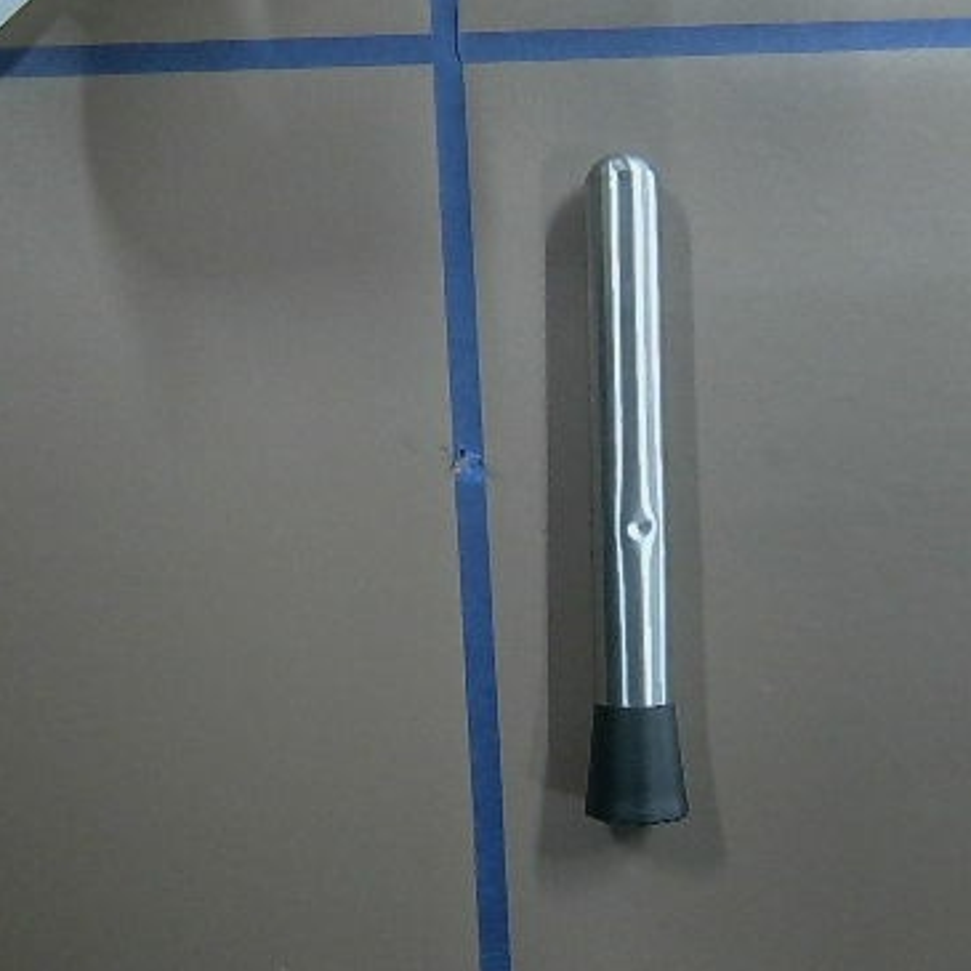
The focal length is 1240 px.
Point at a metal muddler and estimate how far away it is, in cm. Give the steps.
Pixel: (637, 786)
Edges: (635, 158), (635, 823)
Size in the image = 823 - 158 = 665 px
Physical size ~ 20.5 cm
Depth = focal length * physical size / size in the image = 1240 * 20.5 / 665 = 38.2 cm
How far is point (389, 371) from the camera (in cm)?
39.6
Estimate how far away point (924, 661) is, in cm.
40.7
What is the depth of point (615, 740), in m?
0.379
